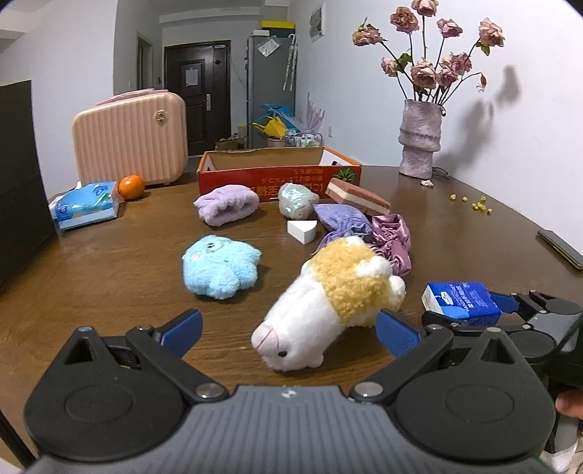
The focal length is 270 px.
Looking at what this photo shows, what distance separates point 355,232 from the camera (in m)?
0.342

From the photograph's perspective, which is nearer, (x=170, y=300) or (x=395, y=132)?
(x=170, y=300)

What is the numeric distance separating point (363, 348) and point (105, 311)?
0.276 metres

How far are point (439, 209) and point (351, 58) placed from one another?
4.823ft

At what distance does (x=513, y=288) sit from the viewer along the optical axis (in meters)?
0.293

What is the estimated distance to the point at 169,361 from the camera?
7.1 centimetres

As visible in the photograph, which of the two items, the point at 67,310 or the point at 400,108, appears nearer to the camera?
the point at 67,310

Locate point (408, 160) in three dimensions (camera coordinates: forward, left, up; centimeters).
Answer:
(75.7, -36.2, 25.6)

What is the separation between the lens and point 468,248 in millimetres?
391

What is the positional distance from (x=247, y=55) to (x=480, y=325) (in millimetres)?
3369

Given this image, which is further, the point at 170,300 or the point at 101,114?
the point at 101,114

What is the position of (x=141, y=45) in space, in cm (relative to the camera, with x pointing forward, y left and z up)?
(261.1, 208.1, 277.1)

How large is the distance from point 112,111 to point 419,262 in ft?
2.328

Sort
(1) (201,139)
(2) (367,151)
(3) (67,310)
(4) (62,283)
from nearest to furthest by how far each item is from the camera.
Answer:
1. (3) (67,310)
2. (4) (62,283)
3. (2) (367,151)
4. (1) (201,139)

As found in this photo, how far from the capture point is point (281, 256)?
0.361 meters

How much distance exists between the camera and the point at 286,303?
18.9 cm

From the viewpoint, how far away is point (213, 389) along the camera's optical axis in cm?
6.0

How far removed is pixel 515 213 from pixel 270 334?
0.772 m

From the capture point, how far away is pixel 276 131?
8.628ft

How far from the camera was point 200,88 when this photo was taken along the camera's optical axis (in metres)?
4.016

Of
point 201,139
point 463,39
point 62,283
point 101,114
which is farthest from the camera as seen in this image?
point 201,139

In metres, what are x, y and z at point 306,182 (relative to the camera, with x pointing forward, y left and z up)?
(0.527, -0.032, 0.120)

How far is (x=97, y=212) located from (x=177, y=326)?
1.539 ft
